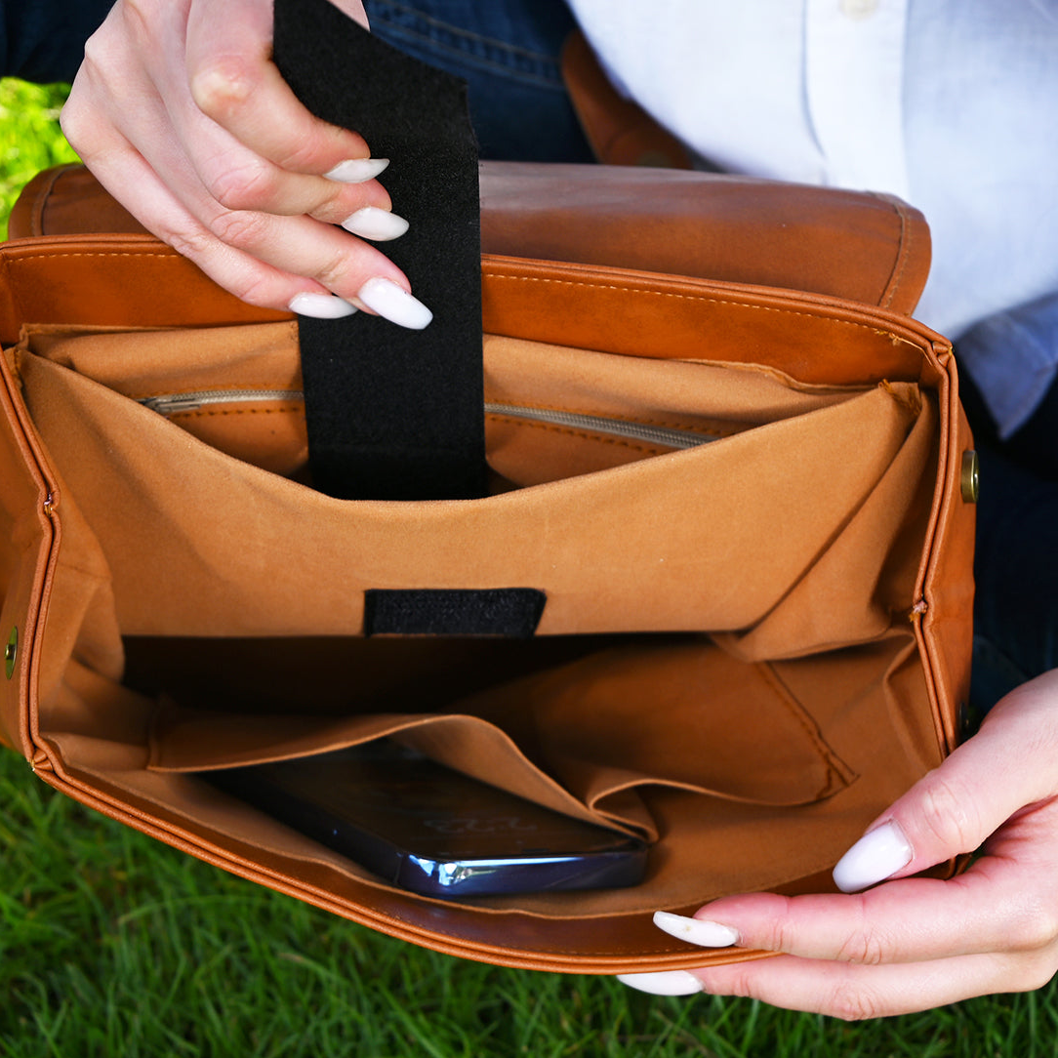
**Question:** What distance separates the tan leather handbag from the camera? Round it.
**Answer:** Relative to the camera, the tan leather handbag sits at a depth of 45 cm.

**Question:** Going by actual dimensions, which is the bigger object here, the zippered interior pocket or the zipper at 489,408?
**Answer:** Judging true size, the larger of the zippered interior pocket and the zipper at 489,408 is the zippered interior pocket.

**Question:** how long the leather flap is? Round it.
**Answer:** Lengthwise, the leather flap comes in at around 26 cm.

